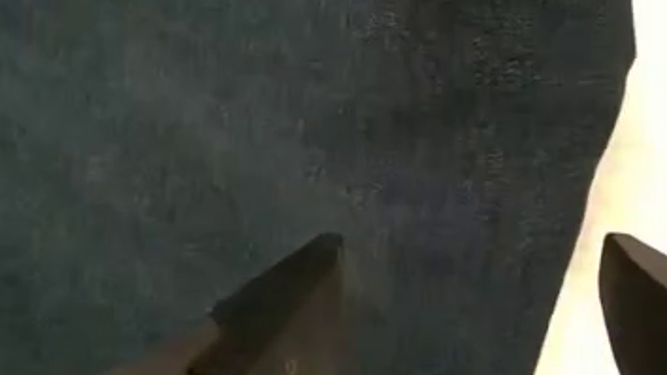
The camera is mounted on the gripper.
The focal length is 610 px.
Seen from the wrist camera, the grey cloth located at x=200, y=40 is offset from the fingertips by 6.5 centimeters to the left.
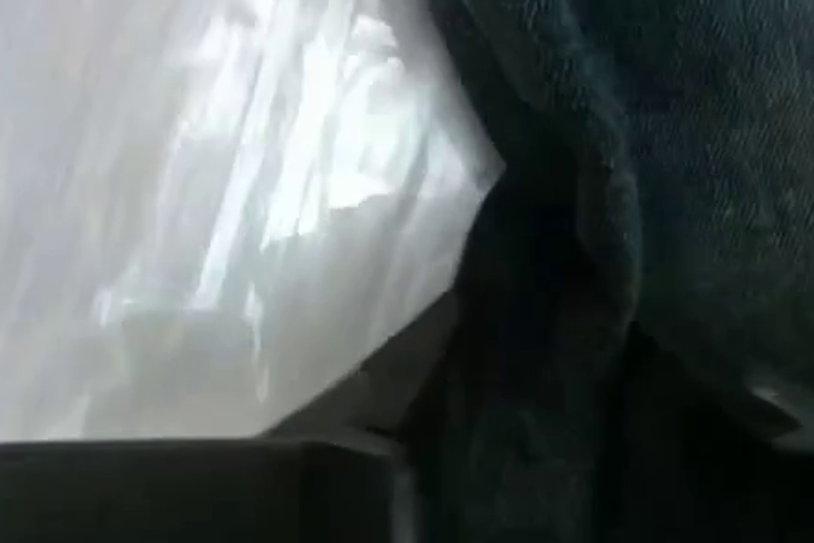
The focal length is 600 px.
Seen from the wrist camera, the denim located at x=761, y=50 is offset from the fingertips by 3.6 centimeters to the right.
